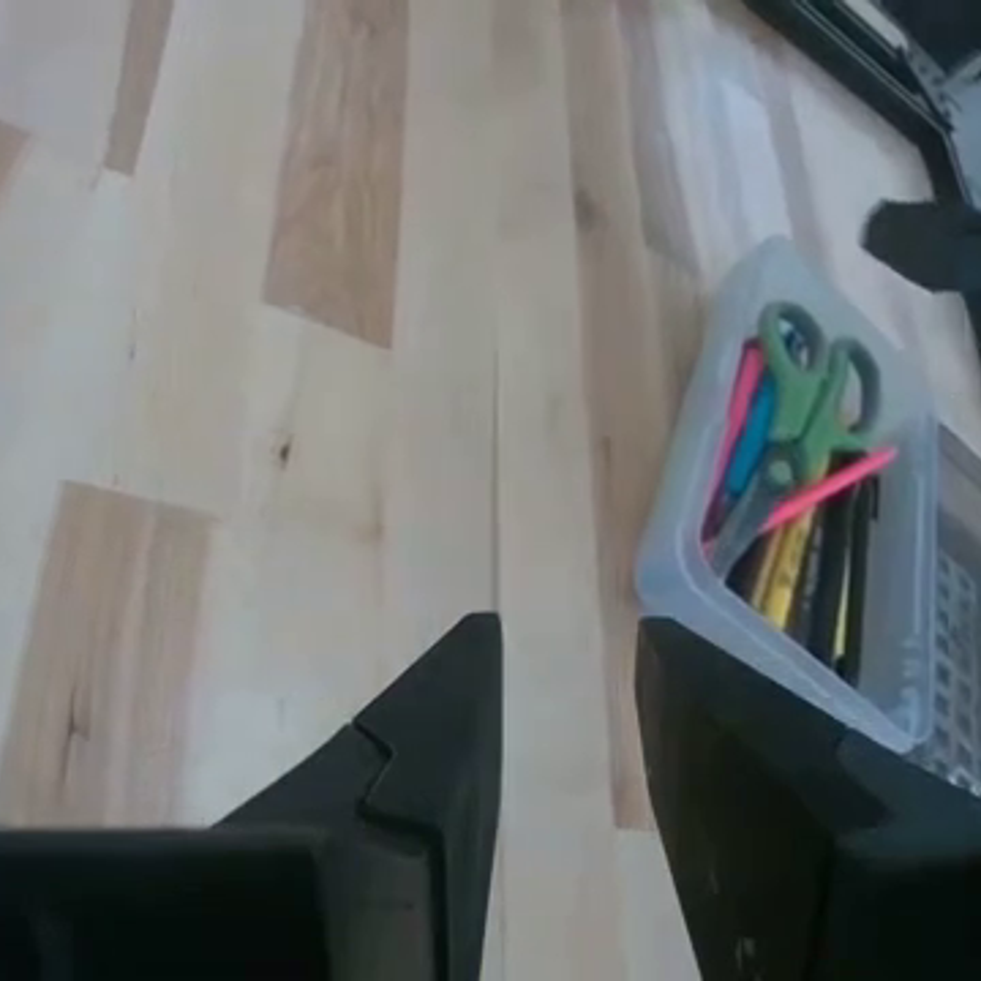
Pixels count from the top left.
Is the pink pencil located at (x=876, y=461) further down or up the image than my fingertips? The pink pencil located at (x=876, y=461) is further up in the image.
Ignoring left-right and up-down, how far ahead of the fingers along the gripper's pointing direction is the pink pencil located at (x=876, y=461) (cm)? 31.7 centimetres in the pointing direction.
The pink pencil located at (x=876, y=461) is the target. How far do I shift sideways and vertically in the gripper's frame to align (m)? Go 0.179 metres to the right and 0.081 metres down.
